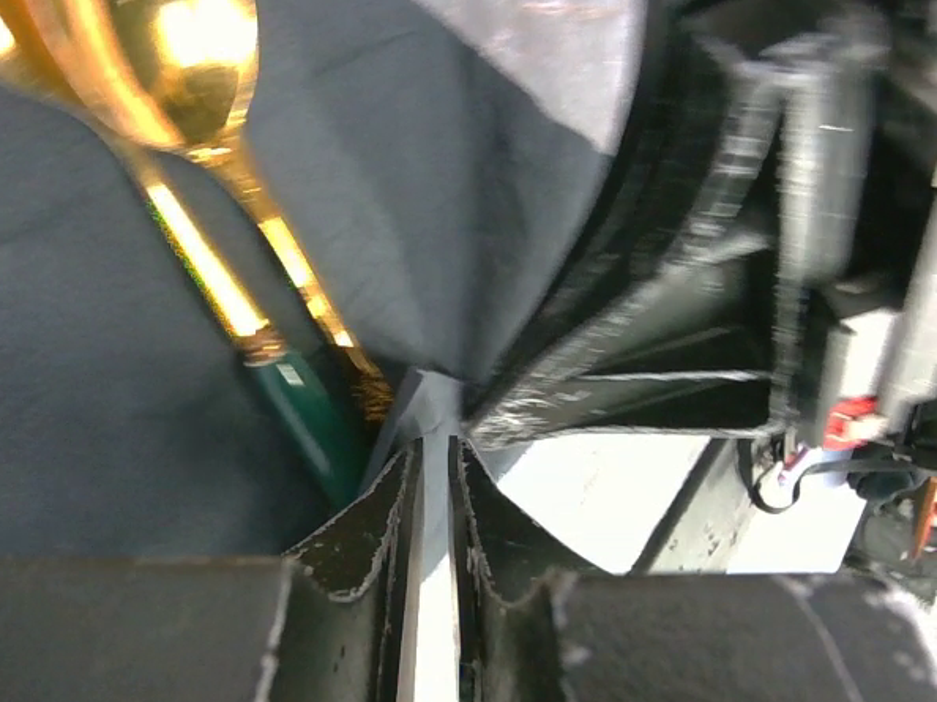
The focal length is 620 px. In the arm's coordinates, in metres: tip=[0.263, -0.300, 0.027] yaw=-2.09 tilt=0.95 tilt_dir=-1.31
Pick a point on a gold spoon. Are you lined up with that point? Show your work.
Gold spoon: at (160, 67)
Spot straight below the gripper: (409, 446)
Gap right in the image ~ -0.051 m
Gap up in the image ~ 0.080 m
Image right, in the arm's axes = (cos(yaw), sin(yaw)) = (cos(-2.09), sin(-2.09)) = (-0.496, -0.868)
Image up, in the arm's axes = (-sin(yaw), cos(yaw)) = (0.868, -0.496)
Move = gap right * image right + gap up * image up = -0.051 * (-0.496, -0.868) + 0.080 * (0.868, -0.496) = (0.095, 0.005) m
Goal = tip + move = (0.263, -0.300) + (0.095, 0.005) = (0.358, -0.295) m
Length of the move = sqrt(0.095**2 + 0.005**2) = 0.095 m
Lined up (within 0.02 m)? 0.095 >= 0.02, so no
